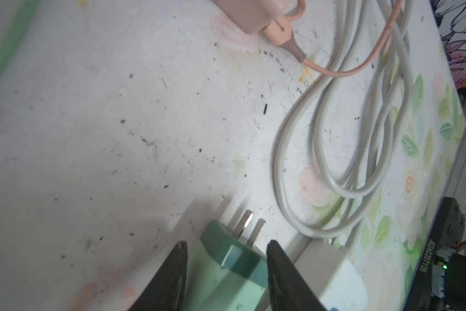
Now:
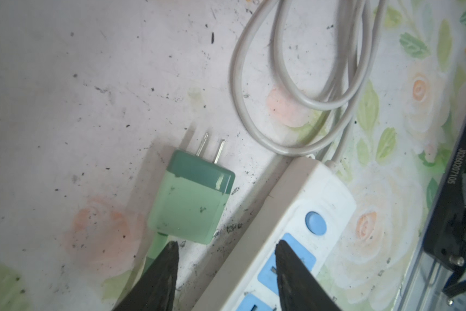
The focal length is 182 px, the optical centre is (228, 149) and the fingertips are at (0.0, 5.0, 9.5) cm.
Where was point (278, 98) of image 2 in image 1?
[309, 176]
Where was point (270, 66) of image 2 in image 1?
[307, 145]
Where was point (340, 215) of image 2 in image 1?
out of view
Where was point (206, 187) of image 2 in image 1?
[245, 279]
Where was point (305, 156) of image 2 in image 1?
[324, 240]
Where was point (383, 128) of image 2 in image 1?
[382, 216]
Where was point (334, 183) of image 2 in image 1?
[356, 279]
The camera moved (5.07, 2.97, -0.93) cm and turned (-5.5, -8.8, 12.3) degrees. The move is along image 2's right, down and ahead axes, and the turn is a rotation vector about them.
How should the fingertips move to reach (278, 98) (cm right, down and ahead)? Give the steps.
Match in image 1: (309, 176)
Lens distortion: small
Without the rotation = (309, 176) rotated by (5.5, 8.8, -12.3) degrees = (347, 138)
Disparity in x = 347 - 278 = 69 px
Pixels from centre = 347 - 228 = 119 px
Depth = (focal length * move right - pixels from centre * move ahead) / disparity = (182 * 5.07 - 119 * (-0.93)) / 69 = (922.74 - (-110.67)) / 69 = 1033.41 / 69 = 15.0 cm
Right of the camera: about 4.0 cm
Down from the camera: about -3.9 cm
From the fingertips = (right, down, depth) - fingertips = (4.0, -3.9, 15.0) - (0.0, 5.0, 9.5) = (4.0, -8.9, 5.5) cm
Is that point where the fingertips would close? no
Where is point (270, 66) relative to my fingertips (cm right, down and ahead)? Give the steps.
Match in image 1: (307, 145)
Lens distortion: small
Without the rotation = (307, 145) rotated by (5.5, 8.8, -12.3) degrees = (339, 105)
Disparity in x = 339 - 270 = 69 px
Pixels from centre = 339 - 228 = 111 px
Depth = (focal length * move right - pixels from centre * move ahead) / disparity = (182 * 5.07 - 111 * (-0.93)) / 69 = (922.74 - (-103.23)) / 69 = 1025.97 / 69 = 14.9 cm
Right of the camera: about 3.4 cm
Down from the camera: about -6.4 cm
From the fingertips = (right, down, depth) - fingertips = (3.4, -6.4, 14.9) - (0.0, 5.0, 9.5) = (3.4, -11.4, 5.4) cm
Is that point where the fingertips would close? no
